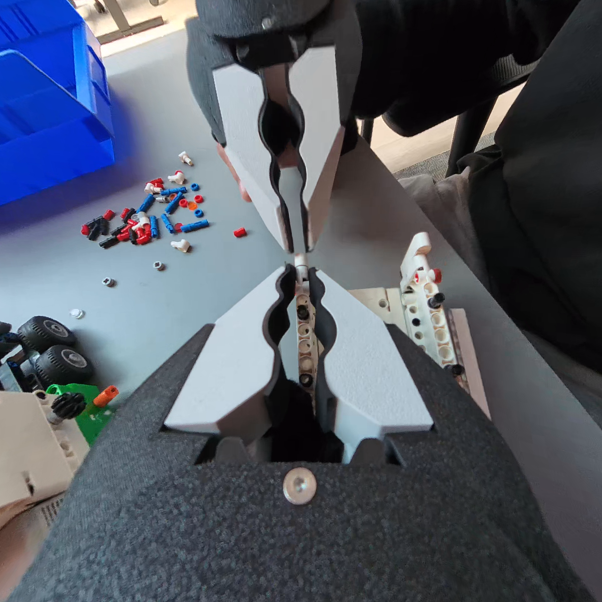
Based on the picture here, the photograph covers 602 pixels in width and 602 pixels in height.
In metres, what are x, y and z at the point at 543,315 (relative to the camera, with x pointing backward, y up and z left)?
(-0.280, -0.015, -0.257)

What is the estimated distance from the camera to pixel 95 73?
29.0 centimetres

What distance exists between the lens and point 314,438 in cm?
10.2

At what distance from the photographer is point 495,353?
17.1cm

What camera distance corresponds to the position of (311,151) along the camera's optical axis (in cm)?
13.7

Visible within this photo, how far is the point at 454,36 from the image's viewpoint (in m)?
0.232

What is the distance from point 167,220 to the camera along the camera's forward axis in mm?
242

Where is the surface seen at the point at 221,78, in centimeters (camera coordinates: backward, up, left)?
(-14.0, 11.7, 4.2)

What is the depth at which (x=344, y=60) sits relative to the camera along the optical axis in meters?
0.135

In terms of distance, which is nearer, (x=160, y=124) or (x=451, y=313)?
(x=451, y=313)

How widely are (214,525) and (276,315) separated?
6.7 centimetres

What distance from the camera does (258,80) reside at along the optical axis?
0.139 metres

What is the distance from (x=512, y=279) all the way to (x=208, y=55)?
1.139ft

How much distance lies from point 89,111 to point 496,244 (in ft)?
1.435

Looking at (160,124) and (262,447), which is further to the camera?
(160,124)

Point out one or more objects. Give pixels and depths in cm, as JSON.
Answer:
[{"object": "white perforated beam", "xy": [306, 330], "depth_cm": 13.2}, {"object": "grey counter", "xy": [179, 309], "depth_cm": 21.2}, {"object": "white beam assembly", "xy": [427, 309], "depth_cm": 13.6}]

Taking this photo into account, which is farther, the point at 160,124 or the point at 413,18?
the point at 160,124

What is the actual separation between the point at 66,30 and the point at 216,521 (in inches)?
20.62
